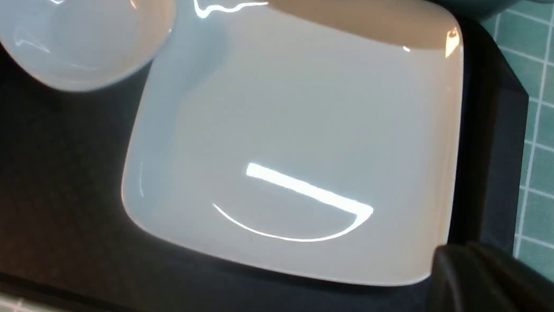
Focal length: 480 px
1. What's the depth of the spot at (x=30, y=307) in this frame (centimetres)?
The spot at (x=30, y=307) sits about 33.1 centimeters away.
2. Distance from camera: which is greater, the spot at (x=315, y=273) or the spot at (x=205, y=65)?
The spot at (x=205, y=65) is the more distant one.
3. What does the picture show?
It shows a shiny white square dish and part of a second white dish on a dark tray, seen from above.
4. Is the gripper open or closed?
Can't tell from this view.
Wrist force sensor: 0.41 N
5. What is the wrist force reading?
0.41 N
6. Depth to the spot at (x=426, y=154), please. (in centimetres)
Its depth is about 38.0 centimeters.
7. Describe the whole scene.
A glossy white square dish with rounded corners sits on a dark, textured tray, with part of another white dish at the upper left. Bright light reflects off the shiny surfaces. A green surface with pale grid lines shows along the right edge, and a dark, blurry shape is at the lower right.
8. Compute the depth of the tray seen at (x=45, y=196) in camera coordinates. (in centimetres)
It's 35.5 centimeters away.
